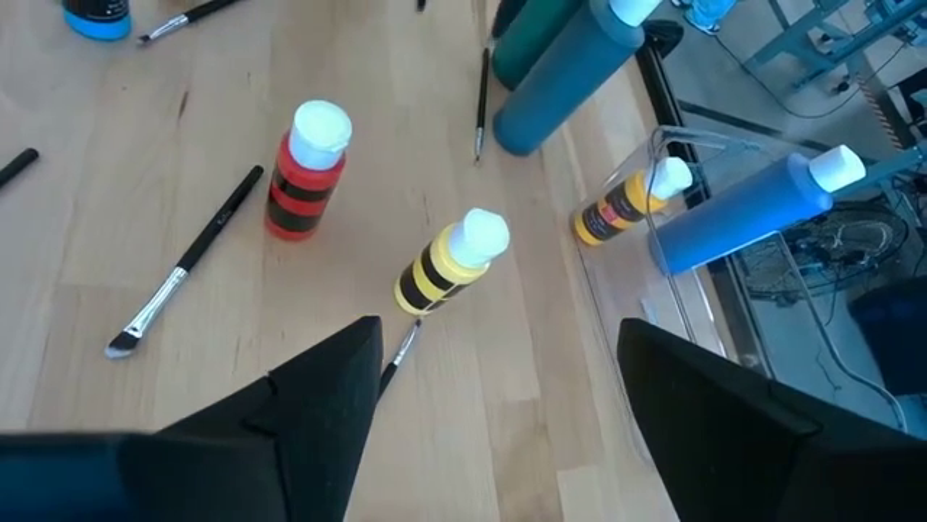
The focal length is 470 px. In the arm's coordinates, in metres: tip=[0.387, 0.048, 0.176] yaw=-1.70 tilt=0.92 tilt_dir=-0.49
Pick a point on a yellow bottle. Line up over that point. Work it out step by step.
Yellow bottle: pixel (610, 216)
Where the gripper would land: (336, 431)
Error right in the image ≈ 0.191 m
Error up in the image ≈ 0.170 m
Image right, in the arm's axes = (cos(yaw), sin(yaw)) = (cos(-1.70), sin(-1.70)) = (-0.129, -0.992)
Image up, in the arm's axes = (-sin(yaw), cos(yaw)) = (0.992, -0.129)
Move = error right * image right + error up * image up = 0.191 * (-0.129, -0.992) + 0.170 * (0.992, -0.129) = (0.144, -0.211) m
Target = tip + move = (0.387, 0.048) + (0.144, -0.211) = (0.531, -0.163) m
Length of the move = sqrt(0.144^2 + (-0.211)^2) = 0.255 m
Lined up already (within 0.02 m)? 0.255 >= 0.02, so no
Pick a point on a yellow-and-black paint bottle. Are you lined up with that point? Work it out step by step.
Yellow-and-black paint bottle: pixel (452, 263)
Where the gripper would land: (336, 431)
Error right in the image ≈ 0.037 m
Error up in the image ≈ 0.080 m
Image right, in the arm's axes = (cos(yaw), sin(yaw)) = (cos(-1.70), sin(-1.70)) = (-0.129, -0.992)
Image up, in the arm's axes = (-sin(yaw), cos(yaw)) = (0.992, -0.129)
Move = error right * image right + error up * image up = 0.037 * (-0.129, -0.992) + 0.080 * (0.992, -0.129) = (0.075, -0.047) m
Target = tip + move = (0.387, 0.048) + (0.075, -0.047) = (0.462, 0.001) m
Length of the move = sqrt(0.075^2 + (-0.047)^2) = 0.089 m
Lined up (within 0.02 m)? 0.089 >= 0.02, so no
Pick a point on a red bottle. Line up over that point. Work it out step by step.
Red bottle: pixel (310, 154)
Where the gripper would land: (336, 431)
Error right in the image ≈ -0.045 m
Error up in the image ≈ 0.113 m
Image right, in the arm's axes = (cos(yaw), sin(yaw)) = (cos(-1.70), sin(-1.70)) = (-0.129, -0.992)
Image up, in the arm's axes = (-sin(yaw), cos(yaw)) = (0.992, -0.129)
Move = error right * image right + error up * image up = -0.045 * (-0.129, -0.992) + 0.113 * (0.992, -0.129) = (0.118, 0.030) m
Target = tip + move = (0.387, 0.048) + (0.118, 0.030) = (0.505, 0.078) m
Length of the move = sqrt(0.118^2 + 0.030^2) = 0.122 m
Lined up already (within 0.02 m)? 0.122 >= 0.02, so no
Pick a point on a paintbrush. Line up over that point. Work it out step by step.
Paintbrush: pixel (120, 348)
Where the gripper would land: (336, 431)
Error right in the image ≈ -0.111 m
Error up in the image ≈ 0.031 m
Image right, in the arm's axes = (cos(yaw), sin(yaw)) = (cos(-1.70), sin(-1.70)) = (-0.129, -0.992)
Image up, in the arm's axes = (-sin(yaw), cos(yaw)) = (0.992, -0.129)
Move = error right * image right + error up * image up = -0.111 * (-0.129, -0.992) + 0.031 * (0.992, -0.129) = (0.045, 0.106) m
Target = tip + move = (0.387, 0.048) + (0.045, 0.106) = (0.432, 0.154) m
Length of the move = sqrt(0.045^2 + 0.106^2) = 0.115 m
Lined up already (within 0.02 m)? 0.115 >= 0.02, so no
